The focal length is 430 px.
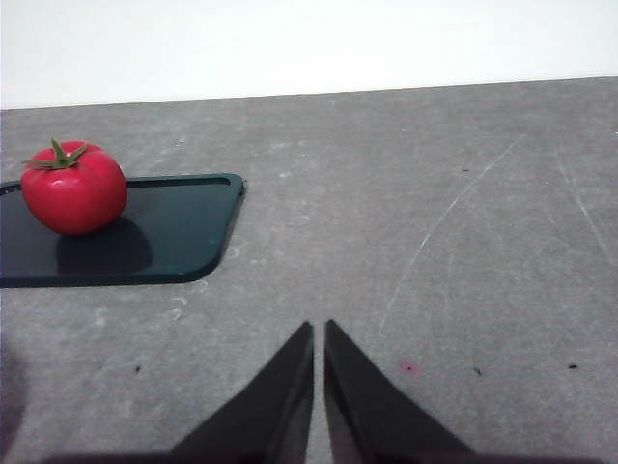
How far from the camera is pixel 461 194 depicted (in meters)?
0.401

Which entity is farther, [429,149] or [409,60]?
[409,60]

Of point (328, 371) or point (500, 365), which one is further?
point (500, 365)

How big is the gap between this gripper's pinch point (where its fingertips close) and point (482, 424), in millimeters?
139

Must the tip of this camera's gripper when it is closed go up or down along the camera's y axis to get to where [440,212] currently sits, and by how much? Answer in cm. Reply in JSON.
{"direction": "up", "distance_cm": 4.6}

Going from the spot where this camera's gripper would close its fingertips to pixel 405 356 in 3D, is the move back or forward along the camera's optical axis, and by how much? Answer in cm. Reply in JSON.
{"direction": "forward", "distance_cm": 12.9}

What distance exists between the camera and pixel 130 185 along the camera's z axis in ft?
1.473

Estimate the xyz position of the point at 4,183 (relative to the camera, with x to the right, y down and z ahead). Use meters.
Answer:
(-0.328, -0.050, 0.458)

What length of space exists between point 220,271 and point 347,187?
15.9 cm

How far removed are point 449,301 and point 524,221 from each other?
122 mm

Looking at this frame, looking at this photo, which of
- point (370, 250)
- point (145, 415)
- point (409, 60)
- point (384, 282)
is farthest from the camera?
point (409, 60)

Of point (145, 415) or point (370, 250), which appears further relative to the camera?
point (370, 250)

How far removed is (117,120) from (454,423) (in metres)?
0.597

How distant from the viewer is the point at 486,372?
240mm

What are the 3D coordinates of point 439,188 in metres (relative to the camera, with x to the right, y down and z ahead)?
(0.116, -0.040, 0.412)

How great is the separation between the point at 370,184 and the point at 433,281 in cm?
15.0

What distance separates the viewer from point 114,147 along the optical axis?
1.777 ft

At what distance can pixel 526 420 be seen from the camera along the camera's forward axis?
21.6 cm

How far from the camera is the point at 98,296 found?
12.34 inches

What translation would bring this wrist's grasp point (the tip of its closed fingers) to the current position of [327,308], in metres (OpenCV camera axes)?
(0.006, 0.022, 0.165)

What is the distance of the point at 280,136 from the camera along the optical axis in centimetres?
54.1

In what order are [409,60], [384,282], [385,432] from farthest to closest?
[409,60]
[384,282]
[385,432]

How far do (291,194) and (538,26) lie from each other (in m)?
0.467

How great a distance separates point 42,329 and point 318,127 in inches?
15.13

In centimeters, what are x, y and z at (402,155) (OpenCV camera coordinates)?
(9.4, -8.3, 47.8)

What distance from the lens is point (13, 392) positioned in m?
0.247

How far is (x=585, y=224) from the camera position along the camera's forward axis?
0.350 meters
